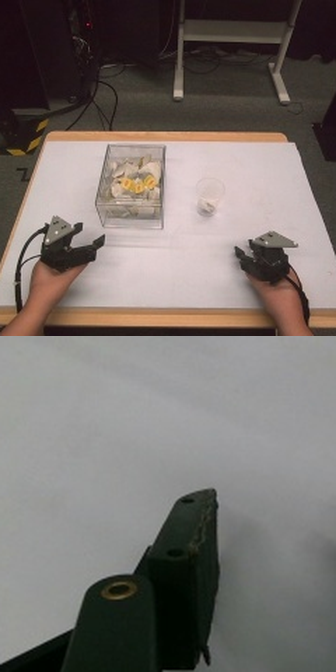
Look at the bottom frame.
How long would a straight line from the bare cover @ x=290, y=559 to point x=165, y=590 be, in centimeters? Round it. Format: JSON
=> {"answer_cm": 5}
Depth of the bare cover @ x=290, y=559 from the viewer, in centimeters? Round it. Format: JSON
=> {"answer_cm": 11}
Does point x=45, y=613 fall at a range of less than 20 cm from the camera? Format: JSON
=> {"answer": true}
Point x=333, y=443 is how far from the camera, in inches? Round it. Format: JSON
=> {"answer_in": 5}
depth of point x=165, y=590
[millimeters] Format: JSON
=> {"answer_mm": 71}
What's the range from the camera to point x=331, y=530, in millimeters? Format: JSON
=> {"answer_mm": 110}
